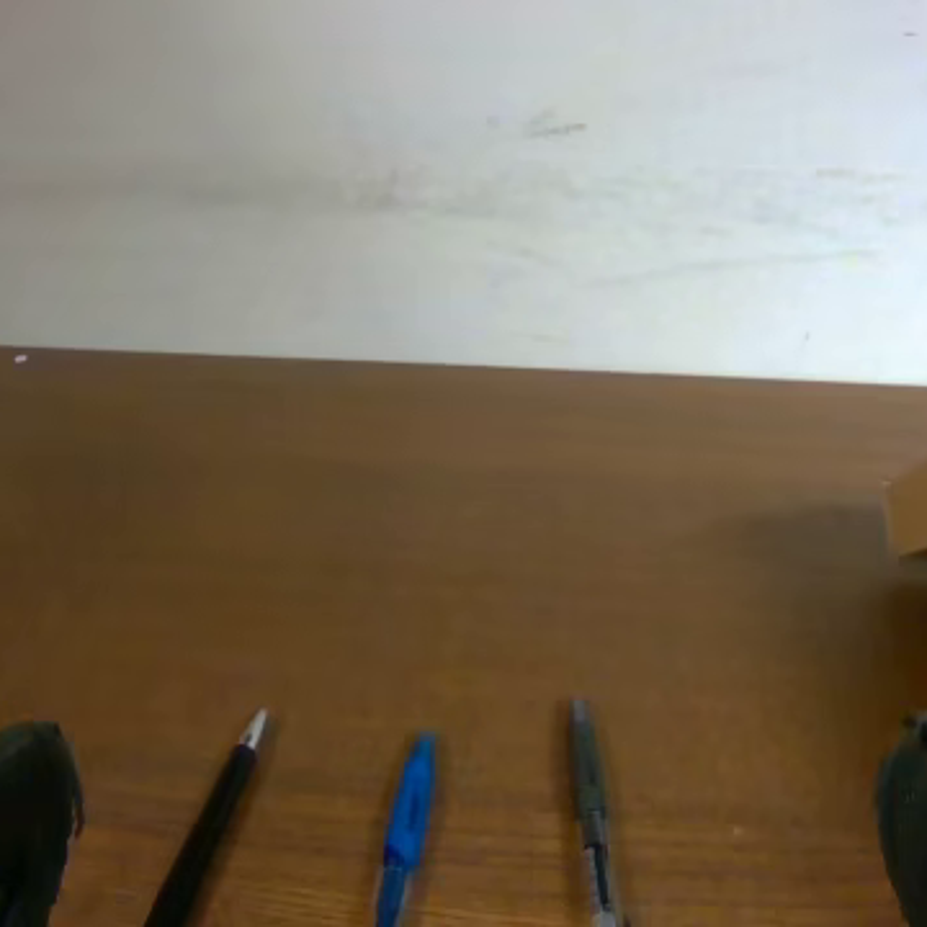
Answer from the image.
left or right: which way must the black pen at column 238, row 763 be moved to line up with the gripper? right
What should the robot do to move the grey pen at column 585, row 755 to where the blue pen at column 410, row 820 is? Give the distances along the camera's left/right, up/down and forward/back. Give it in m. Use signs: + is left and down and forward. [0.061, 0.012, -0.028]
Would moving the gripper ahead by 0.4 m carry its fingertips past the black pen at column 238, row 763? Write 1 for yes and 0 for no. 1
